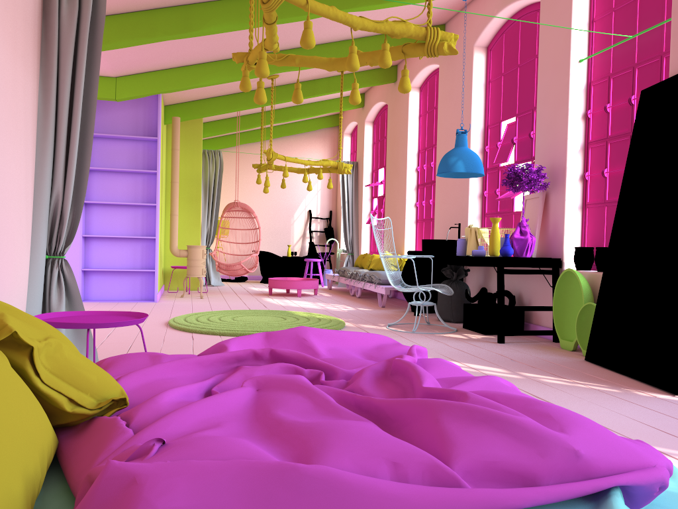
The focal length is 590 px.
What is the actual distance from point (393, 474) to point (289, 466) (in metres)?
0.27

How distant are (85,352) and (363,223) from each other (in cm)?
899

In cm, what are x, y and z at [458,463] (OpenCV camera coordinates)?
(29, 49, 144)

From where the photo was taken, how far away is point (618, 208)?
186 inches

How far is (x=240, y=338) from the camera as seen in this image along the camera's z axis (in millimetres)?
2537

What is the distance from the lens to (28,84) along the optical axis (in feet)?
11.7

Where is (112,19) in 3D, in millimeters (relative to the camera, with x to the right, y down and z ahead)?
(-2123, -2268, 5513)

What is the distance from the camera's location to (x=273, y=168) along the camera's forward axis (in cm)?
1006

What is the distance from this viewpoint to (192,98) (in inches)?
372

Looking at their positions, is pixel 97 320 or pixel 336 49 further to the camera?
pixel 336 49

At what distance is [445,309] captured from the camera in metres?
7.01

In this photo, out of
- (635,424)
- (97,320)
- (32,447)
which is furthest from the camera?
(97,320)

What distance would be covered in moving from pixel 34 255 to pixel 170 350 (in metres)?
1.40

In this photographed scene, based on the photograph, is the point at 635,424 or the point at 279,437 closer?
the point at 279,437

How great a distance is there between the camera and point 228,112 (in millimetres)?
9826

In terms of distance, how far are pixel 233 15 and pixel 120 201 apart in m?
3.74

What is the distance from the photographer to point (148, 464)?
46.8 inches

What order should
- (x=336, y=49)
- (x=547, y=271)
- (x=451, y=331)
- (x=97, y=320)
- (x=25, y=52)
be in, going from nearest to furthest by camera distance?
(x=97, y=320) < (x=25, y=52) < (x=547, y=271) < (x=451, y=331) < (x=336, y=49)

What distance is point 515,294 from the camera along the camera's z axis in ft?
21.4

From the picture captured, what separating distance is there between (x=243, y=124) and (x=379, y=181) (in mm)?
3057

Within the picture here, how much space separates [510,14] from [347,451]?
22.7 feet

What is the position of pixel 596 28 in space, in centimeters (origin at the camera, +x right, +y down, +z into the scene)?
(247, -223, 563)

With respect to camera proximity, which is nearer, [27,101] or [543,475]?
[543,475]
